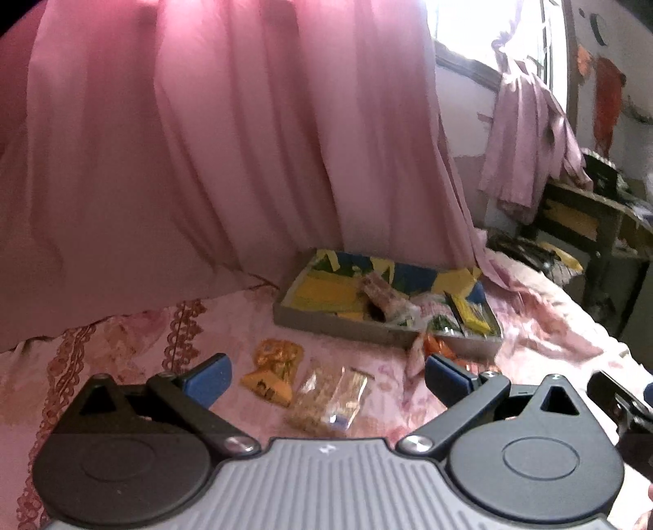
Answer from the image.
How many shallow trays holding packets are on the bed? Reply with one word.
One
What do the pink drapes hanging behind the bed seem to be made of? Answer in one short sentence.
They seem to be made of fabric.
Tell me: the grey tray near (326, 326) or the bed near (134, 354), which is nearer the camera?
The bed.
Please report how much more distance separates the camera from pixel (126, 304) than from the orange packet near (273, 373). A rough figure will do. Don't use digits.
Sixty-four millimetres.
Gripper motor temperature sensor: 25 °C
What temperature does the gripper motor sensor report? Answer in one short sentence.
The gripper motor sensor reports 25 °C.
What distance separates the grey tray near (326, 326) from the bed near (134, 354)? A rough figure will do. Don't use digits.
Two hundred eighty millimetres.
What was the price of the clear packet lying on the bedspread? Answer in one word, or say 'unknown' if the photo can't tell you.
Unknown
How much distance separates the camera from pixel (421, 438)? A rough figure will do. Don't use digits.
Sixty-two millimetres.
